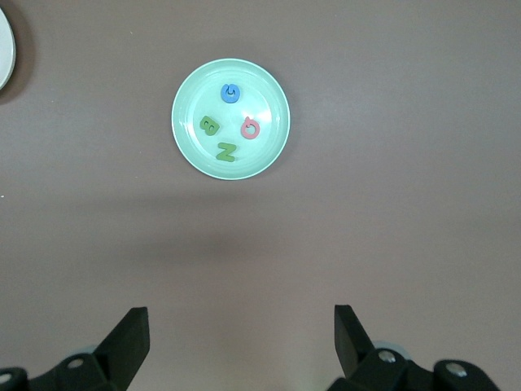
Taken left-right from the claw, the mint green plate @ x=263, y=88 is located 16 mm to the right.
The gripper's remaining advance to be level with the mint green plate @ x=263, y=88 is 392 mm.
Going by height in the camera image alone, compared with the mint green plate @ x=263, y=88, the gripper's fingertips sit lower.
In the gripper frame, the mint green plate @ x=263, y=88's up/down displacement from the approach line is 198 mm up.
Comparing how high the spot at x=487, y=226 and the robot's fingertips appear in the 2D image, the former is higher.
